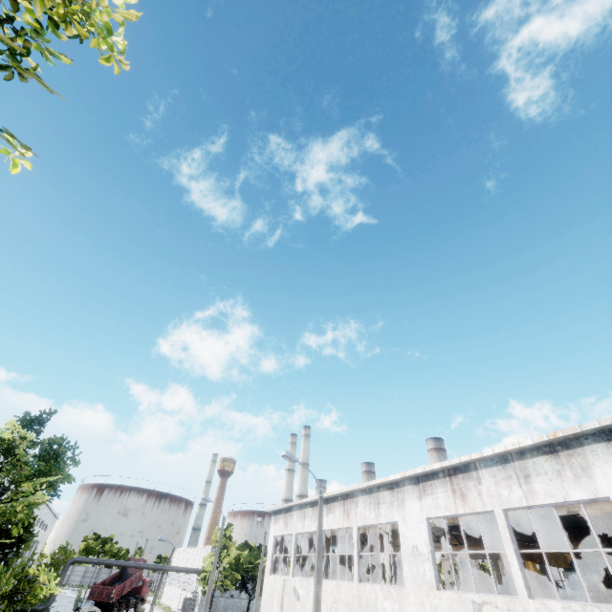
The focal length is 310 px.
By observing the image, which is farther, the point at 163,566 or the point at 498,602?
the point at 163,566

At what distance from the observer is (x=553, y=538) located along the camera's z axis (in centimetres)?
2461

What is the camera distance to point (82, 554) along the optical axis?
77.6 m

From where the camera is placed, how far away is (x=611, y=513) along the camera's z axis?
65.5ft

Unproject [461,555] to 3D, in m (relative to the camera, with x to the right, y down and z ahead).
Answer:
(15.33, 24.57, 30.19)

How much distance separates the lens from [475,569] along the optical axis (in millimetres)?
34656

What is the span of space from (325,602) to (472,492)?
42.1ft

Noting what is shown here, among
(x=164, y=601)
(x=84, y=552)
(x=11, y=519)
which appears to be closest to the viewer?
(x=11, y=519)

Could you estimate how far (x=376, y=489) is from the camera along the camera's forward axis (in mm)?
18641

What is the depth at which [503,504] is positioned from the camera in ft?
40.4

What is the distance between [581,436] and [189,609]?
5225cm

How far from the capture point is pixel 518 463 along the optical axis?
12398mm

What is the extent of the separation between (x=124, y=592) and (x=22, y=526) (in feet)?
150

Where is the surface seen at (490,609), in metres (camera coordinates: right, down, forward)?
(6.87, 11.32, 11.41)

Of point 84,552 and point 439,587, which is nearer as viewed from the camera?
point 439,587

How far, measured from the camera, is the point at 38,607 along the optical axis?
3188cm

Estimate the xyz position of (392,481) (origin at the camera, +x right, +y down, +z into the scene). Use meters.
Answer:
(4.98, 10.10, 17.61)

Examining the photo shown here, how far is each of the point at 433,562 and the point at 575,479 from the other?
294 inches

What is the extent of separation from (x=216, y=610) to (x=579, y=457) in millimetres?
49769

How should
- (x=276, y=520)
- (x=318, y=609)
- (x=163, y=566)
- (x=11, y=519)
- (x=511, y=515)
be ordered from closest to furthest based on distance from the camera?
(x=11, y=519) < (x=318, y=609) < (x=511, y=515) < (x=276, y=520) < (x=163, y=566)

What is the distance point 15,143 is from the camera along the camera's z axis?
7.25 ft

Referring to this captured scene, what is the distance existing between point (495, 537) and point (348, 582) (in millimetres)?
8862

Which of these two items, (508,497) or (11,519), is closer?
(11,519)
